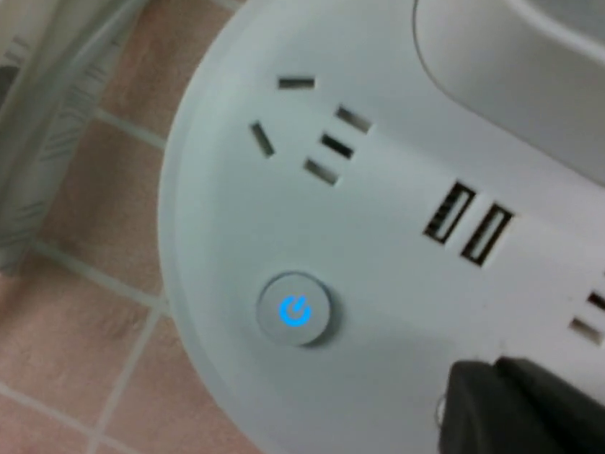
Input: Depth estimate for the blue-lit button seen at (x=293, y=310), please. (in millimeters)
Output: The blue-lit button seen at (x=293, y=310) sits about 138 millimeters away.
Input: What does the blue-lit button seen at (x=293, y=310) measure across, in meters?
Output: Around 0.015 meters across.
